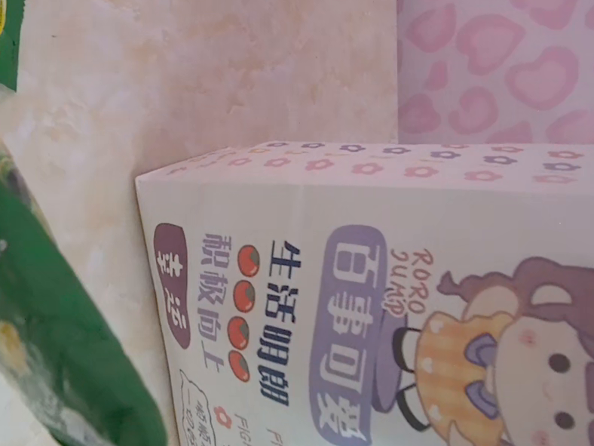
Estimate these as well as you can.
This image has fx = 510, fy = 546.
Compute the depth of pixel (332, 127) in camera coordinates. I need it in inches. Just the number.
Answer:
22.1
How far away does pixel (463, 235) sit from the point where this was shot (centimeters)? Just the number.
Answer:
21.5
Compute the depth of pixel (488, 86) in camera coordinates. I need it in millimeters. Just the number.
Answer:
747
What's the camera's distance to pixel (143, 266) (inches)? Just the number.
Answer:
12.4
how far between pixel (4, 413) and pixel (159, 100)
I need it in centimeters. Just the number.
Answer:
20.1
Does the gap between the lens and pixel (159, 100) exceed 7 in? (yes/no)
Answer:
yes
